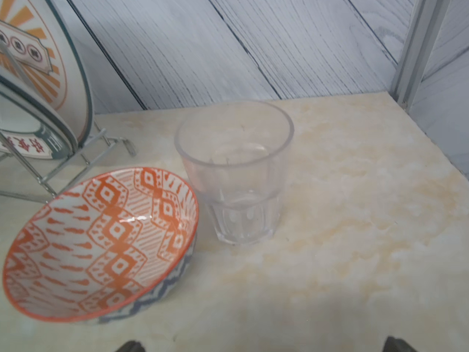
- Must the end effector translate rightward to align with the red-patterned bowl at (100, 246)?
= No
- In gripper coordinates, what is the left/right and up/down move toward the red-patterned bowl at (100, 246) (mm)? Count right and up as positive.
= [-132, -31]
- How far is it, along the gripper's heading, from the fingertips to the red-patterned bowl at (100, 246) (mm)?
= 96
